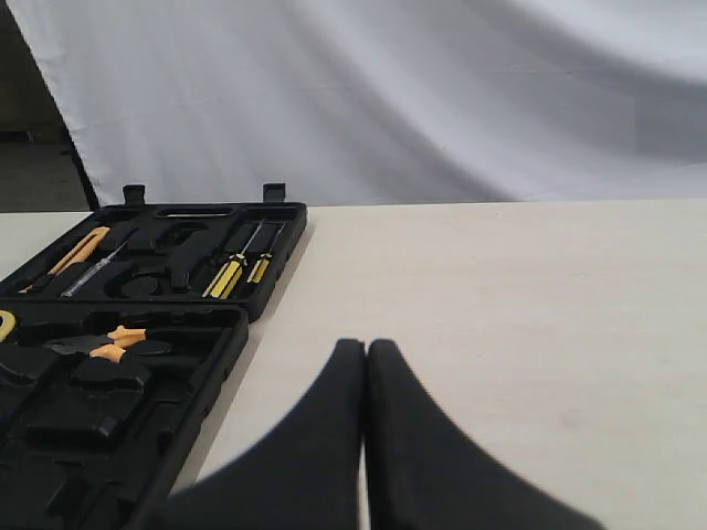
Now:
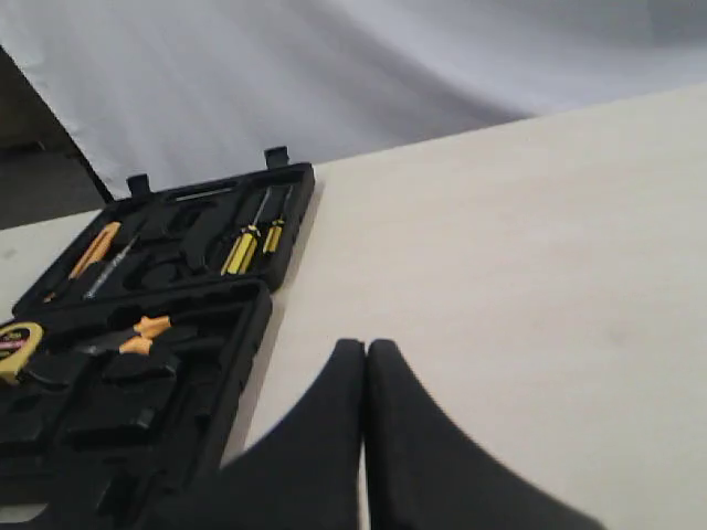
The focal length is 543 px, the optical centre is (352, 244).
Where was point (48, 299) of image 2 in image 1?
[23, 290]
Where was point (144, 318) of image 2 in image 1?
[119, 326]
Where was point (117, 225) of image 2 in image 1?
[106, 230]
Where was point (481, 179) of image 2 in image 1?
[465, 250]
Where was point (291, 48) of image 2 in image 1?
[304, 93]
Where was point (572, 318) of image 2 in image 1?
[534, 396]
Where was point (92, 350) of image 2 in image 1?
[62, 349]
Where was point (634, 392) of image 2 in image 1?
[582, 476]
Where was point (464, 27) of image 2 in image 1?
[469, 106]
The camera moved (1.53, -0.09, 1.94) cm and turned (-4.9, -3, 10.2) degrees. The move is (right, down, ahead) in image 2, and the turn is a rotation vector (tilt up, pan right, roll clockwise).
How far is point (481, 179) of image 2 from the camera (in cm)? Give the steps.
Match in image 1: (465, 250)
Lens distortion: small
Without the rotation = (465, 250) rotated by (4.9, 3, -10.2) degrees = (491, 180)
Parallax in x = 491 - 481 = 10 px
Pixels from centre = 491 - 352 = 139 px
Depth = (focal length * move right - pixels from centre * move ahead) / parallax = (543 * 1.53 - 139 * 1.94) / 10 = (830.79 - 269.66) / 10 = 561.13 / 10 = 56.1 cm
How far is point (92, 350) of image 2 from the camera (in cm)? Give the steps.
Match in image 1: (62, 349)
Lens distortion: small
Without the rotation = (62, 349) rotated by (4.9, 3, -10.2) degrees = (120, 345)
Parallax in x = 120 - 92 = 28 px
Pixels from centre = 120 - 352 = -232 px
Depth = (focal length * move right - pixels from centre * move ahead) / parallax = (543 * 1.53 - (-232) * 1.94) / 28 = (830.79 - (-450.08)) / 28 = 1280.87 / 28 = 45.7 cm
